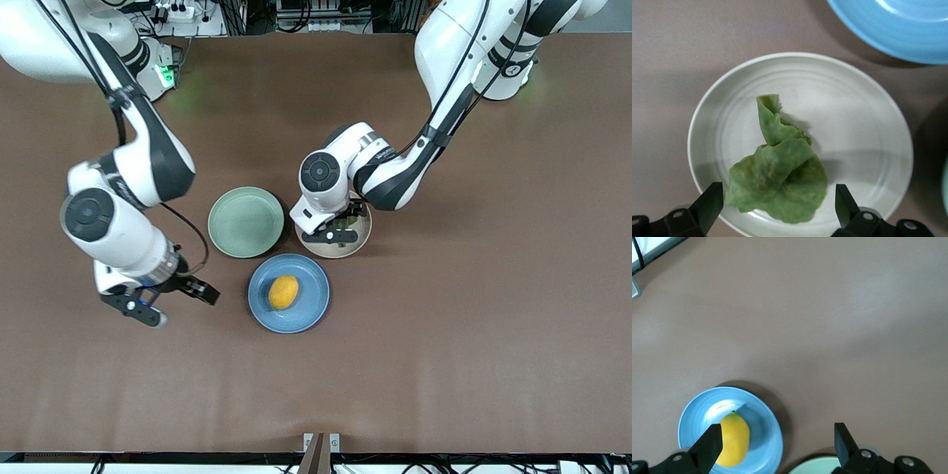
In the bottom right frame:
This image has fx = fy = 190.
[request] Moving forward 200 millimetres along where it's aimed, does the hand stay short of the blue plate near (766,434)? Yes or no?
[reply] no
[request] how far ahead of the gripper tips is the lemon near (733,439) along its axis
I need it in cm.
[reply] 12.3 centimetres
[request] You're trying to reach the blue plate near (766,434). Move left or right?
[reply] left
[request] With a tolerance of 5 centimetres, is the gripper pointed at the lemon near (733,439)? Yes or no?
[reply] no
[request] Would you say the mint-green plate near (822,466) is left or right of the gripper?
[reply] right
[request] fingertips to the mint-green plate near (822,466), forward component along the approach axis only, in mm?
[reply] 157 millimetres
